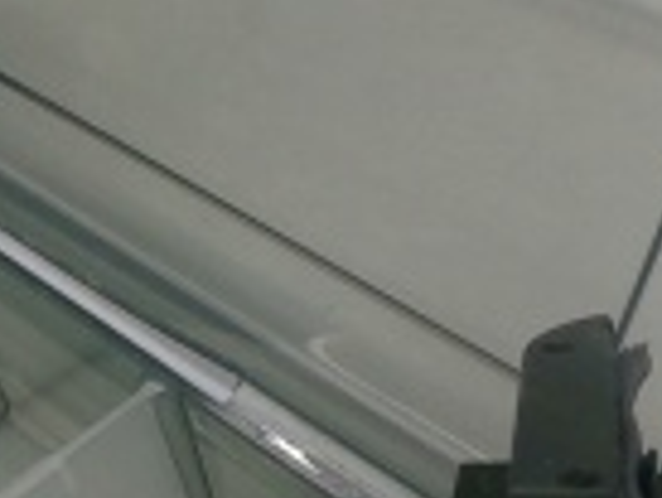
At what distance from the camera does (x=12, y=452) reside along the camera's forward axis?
0.17 m

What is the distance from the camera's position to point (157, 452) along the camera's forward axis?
0.12 metres

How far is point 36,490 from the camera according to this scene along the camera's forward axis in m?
0.11

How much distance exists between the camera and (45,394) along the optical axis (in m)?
0.16
